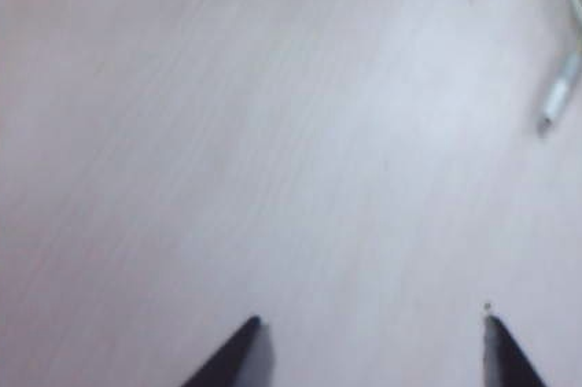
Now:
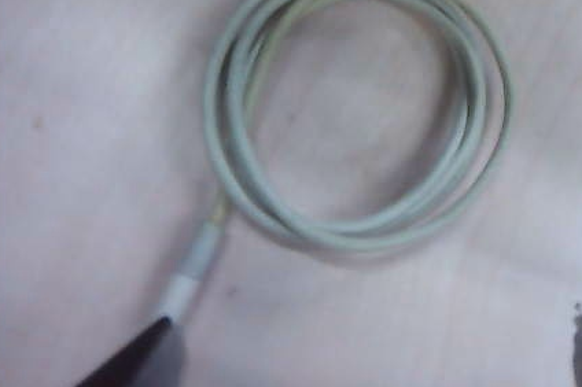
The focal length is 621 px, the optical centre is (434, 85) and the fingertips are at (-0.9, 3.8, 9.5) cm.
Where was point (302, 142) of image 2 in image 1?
out of view
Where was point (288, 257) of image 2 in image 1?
out of view
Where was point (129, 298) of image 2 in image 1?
[525, 102]
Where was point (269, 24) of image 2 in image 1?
out of view
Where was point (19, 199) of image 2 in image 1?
[461, 42]
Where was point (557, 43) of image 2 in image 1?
out of view
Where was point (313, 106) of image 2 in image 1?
out of view
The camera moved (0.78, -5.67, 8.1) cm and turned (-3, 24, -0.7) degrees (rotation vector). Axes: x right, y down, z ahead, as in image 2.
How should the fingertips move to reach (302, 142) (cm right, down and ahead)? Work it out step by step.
Same point in image 1: out of view, so can't triangulate
Estimated depth ≈ 16.5 cm
Right of the camera = (x − centre x) × depth ÷ focal length = (302 − 434) × 16.5 ÷ 621 = -3.5 cm
Down from the camera = (y − centre y) × depth ÷ focal length = (142 − 85) × 16.5 ÷ 621 = 1.5 cm
From the fingertips = (right, down, depth) − fingertips = (-3.5, 1.5, 16.5) − (-0.9, 3.8, 9.5) = (-2.6, -2.3, 7.0) cm
Is that point where the fingertips would close? no
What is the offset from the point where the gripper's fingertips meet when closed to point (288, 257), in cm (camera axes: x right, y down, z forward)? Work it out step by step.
Same point in image 1: out of view, so can't triangulate
Estimated depth ≈ 15.8 cm
Right of the camera = (x − centre x) × depth ÷ focal length = (288 − 434) × 15.8 ÷ 621 = -3.7 cm
Down from the camera = (y − centre y) × depth ÷ focal length = (257 − 85) × 15.8 ÷ 621 = 4.4 cm
From the fingertips = (right, down, depth) − fingertips = (-3.7, 4.4, 15.8) − (-0.9, 3.8, 9.5) = (-2.8, 0.6, 6.3) cm
Is that point where the fingertips would close? no
